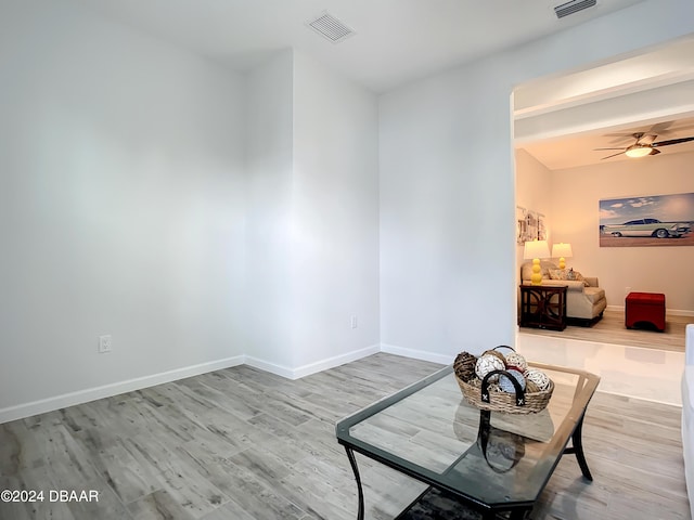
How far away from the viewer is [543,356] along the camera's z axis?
3.80 m

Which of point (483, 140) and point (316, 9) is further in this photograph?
point (483, 140)

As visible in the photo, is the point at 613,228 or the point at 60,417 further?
the point at 613,228

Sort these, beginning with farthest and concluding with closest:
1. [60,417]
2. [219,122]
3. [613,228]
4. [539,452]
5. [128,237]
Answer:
[613,228]
[219,122]
[128,237]
[60,417]
[539,452]

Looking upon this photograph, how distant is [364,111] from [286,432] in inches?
125

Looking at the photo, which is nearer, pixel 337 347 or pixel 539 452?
pixel 539 452

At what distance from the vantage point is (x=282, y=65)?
10.4 ft

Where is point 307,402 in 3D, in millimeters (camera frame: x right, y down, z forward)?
(-283, 1018, 2566)

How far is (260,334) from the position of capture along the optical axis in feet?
11.1

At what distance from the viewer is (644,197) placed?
6.61 m

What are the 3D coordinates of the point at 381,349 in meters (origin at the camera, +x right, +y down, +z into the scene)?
(0.38, 0.99, 3.97)

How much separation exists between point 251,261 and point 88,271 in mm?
1307

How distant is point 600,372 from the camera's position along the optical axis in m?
3.27

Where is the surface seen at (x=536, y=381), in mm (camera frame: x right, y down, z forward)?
(749, 483, 1424)

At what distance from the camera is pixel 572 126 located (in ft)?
14.3

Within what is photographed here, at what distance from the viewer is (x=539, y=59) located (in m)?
2.91

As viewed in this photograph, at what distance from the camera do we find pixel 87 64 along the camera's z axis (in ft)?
8.48

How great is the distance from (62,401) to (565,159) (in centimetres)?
801

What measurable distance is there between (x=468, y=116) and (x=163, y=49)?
2.71 m

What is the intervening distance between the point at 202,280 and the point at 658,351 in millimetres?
4880

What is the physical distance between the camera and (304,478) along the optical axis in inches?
66.1

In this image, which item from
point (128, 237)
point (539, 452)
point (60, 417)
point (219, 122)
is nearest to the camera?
point (539, 452)

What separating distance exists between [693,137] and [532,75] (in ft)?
14.6
